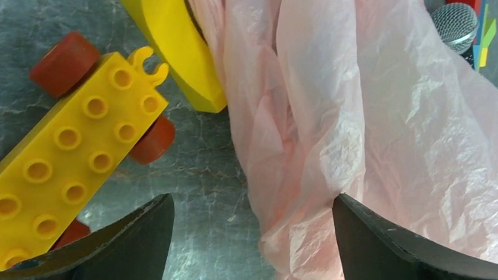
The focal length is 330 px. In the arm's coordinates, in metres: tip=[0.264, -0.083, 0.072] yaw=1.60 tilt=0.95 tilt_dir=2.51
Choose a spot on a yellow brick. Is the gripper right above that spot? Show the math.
Yellow brick: at (52, 177)
Spot straight below the gripper: (182, 178)
Error right in the picture: about -0.072 m
Error up in the picture: about 0.017 m
Picture right, in the arm's axes = (cos(yaw), sin(yaw)) = (cos(1.60), sin(1.60)) = (-0.029, 1.000)
Picture up, in the arm's axes = (-sin(yaw), cos(yaw)) = (-1.000, -0.029)
Move = error right * picture right + error up * picture up = -0.072 * (-0.029, 1.000) + 0.017 * (-1.000, -0.029) = (-0.015, -0.072) m
Target = tip + move = (0.264, -0.083) + (-0.015, -0.072) = (0.249, -0.155) m
Distance to move = sqrt((-0.015)^2 + (-0.072)^2) = 0.074 m
Lined up (within 0.02 m)? 0.074 >= 0.02, so no
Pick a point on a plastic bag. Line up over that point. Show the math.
Plastic bag: at (386, 130)
Spot straight below the gripper: (182, 178)
Error right in the picture: about 0.056 m
Error up in the picture: about 0.031 m
Picture right, in the arm's axes = (cos(yaw), sin(yaw)) = (cos(1.60), sin(1.60)) = (-0.029, 1.000)
Picture up, in the arm's axes = (-sin(yaw), cos(yaw)) = (-1.000, -0.029)
Move = error right * picture right + error up * picture up = 0.056 * (-0.029, 1.000) + 0.031 * (-1.000, -0.029) = (-0.033, 0.055) m
Target = tip + move = (0.264, -0.083) + (-0.033, 0.055) = (0.231, -0.028) m
Distance to move = sqrt((-0.033)^2 + 0.055^2) = 0.064 m
Lined up already (within 0.02 m)? 0.064 >= 0.02, so no
